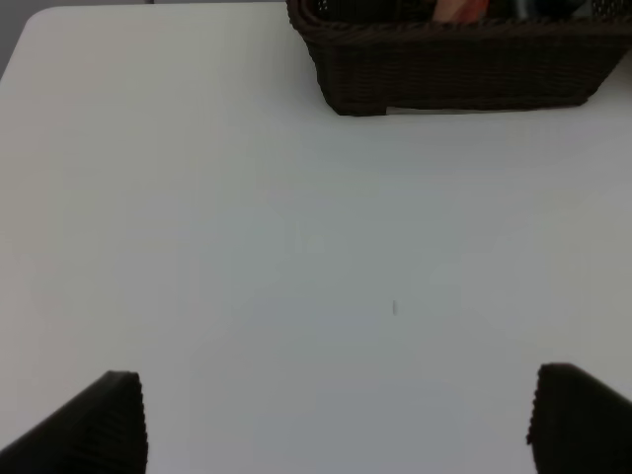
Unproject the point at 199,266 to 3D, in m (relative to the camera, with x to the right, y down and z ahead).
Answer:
(-0.086, 0.023, 0.454)

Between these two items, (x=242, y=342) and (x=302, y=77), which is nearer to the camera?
(x=242, y=342)

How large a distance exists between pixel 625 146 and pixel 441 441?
1.020 ft

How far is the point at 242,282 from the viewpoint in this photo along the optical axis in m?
0.445

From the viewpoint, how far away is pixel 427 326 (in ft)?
1.388

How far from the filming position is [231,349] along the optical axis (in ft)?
1.362

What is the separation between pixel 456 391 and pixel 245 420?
5.46 inches

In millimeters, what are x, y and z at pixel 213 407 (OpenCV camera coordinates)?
(-65, 112, 392)

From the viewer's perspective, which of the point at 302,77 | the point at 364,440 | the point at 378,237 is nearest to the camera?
the point at 364,440

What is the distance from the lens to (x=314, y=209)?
48.3 centimetres

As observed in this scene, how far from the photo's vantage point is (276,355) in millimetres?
412

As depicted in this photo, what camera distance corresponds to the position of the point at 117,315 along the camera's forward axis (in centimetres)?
43.1

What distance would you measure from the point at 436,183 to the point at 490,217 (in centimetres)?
5.2

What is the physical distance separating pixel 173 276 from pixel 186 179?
0.095 meters

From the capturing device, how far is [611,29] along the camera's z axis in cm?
44.6

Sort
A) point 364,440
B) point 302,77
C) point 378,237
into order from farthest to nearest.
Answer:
point 302,77 → point 378,237 → point 364,440

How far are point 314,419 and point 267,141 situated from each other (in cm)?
24.8

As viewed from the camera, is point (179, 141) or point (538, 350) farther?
point (179, 141)

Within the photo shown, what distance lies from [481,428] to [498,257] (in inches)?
5.21

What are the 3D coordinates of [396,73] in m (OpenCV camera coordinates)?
(0.067, -0.132, 0.492)

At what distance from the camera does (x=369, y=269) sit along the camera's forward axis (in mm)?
451

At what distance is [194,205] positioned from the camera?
0.487 m

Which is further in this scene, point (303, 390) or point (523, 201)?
point (523, 201)
